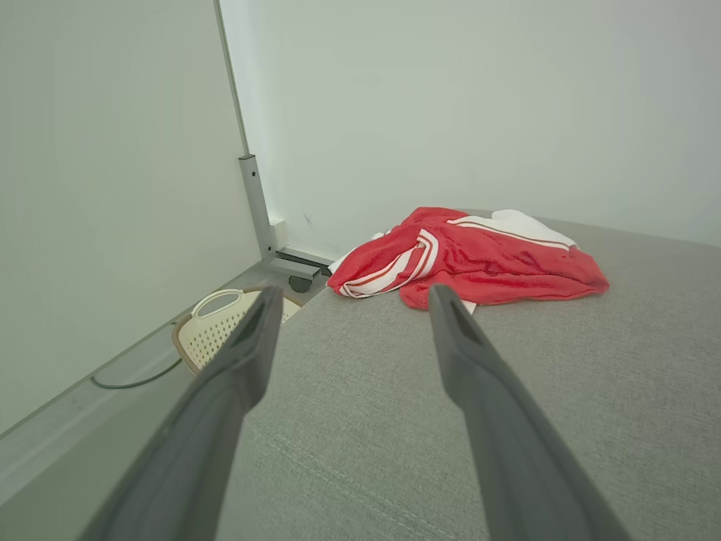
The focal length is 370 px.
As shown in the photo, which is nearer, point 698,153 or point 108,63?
point 698,153

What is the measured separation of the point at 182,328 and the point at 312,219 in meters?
0.471

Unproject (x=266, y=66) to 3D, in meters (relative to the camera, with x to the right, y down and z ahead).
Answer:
(-0.231, -0.503, 0.905)

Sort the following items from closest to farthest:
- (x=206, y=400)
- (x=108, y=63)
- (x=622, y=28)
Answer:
(x=206, y=400) → (x=622, y=28) → (x=108, y=63)

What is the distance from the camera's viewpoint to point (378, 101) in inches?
31.14

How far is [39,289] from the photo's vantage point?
607 millimetres

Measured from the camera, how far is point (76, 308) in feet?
2.179

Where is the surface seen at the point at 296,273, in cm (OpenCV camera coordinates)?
(-18.1, 1.1, 103.7)

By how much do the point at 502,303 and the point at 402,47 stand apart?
59.3 centimetres

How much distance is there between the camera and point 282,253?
1115 millimetres

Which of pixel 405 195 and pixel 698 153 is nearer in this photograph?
pixel 698 153

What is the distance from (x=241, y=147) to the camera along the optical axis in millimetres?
931

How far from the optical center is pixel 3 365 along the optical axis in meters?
0.576

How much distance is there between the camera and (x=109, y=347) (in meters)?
0.727

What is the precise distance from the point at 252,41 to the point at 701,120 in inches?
35.60

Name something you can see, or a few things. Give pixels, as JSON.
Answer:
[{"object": "dark cable", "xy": [119, 387]}]

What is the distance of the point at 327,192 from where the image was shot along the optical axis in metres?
0.965

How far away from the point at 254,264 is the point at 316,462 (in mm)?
845
